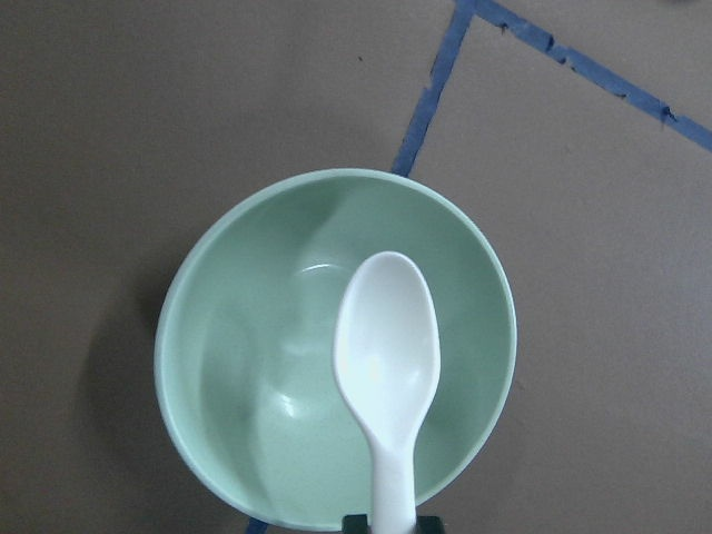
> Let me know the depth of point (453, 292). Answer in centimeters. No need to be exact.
Point (453, 292) sits about 22 centimeters away.
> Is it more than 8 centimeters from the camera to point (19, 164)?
yes
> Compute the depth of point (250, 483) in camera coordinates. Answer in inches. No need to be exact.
Estimated at 8 inches.
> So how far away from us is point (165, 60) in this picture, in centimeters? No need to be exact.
About 21 centimeters from the camera.
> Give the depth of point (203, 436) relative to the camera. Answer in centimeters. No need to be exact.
19 centimeters, roughly.
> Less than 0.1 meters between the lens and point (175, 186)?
no
